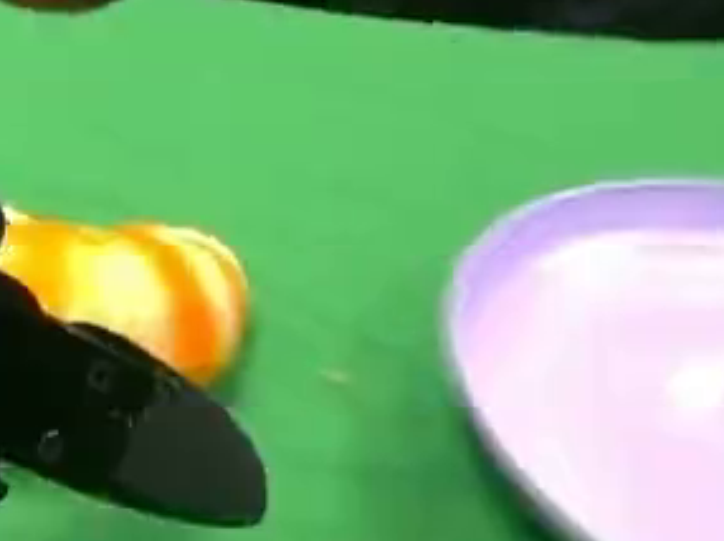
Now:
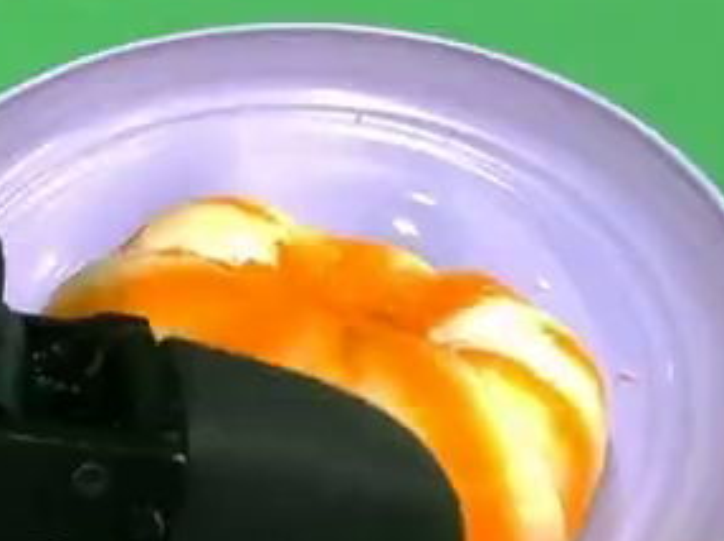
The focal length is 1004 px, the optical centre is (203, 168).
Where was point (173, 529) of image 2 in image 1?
moved
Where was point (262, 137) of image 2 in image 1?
out of view
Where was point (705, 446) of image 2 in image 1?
out of view
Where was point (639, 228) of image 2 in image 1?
out of view
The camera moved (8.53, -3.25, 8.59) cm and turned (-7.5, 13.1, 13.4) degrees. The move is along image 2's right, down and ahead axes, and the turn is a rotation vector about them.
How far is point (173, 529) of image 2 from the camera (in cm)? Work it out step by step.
Match in image 1: it moved, so can't triangulate
Depth by eye ≈ 10.5 cm
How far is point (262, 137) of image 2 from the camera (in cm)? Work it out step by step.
Match in image 1: out of view, so can't triangulate
Depth by eye ≈ 27.9 cm
